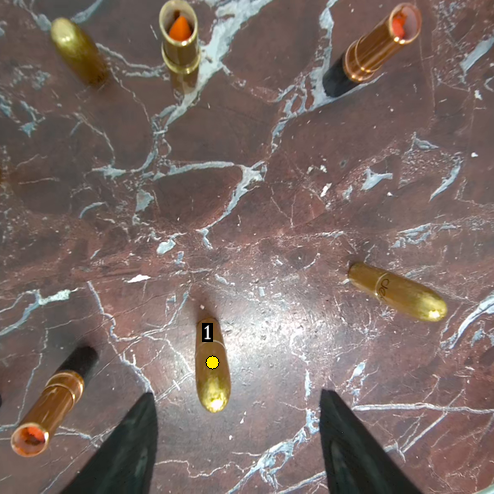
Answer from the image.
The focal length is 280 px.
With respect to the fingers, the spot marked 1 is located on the left.
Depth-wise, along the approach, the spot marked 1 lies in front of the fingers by 4 cm.
